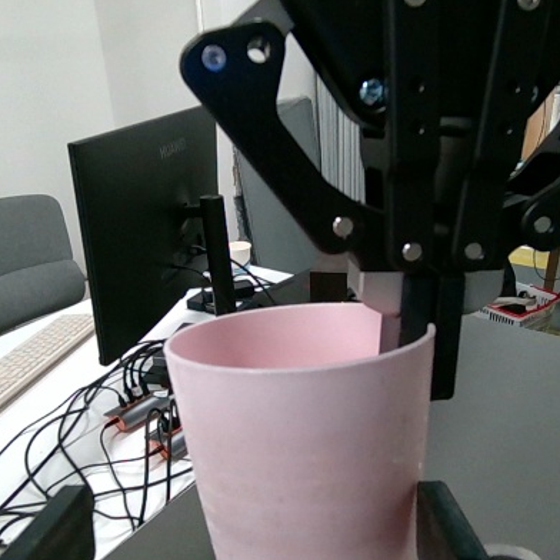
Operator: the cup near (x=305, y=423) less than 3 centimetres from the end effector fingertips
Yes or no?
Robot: no
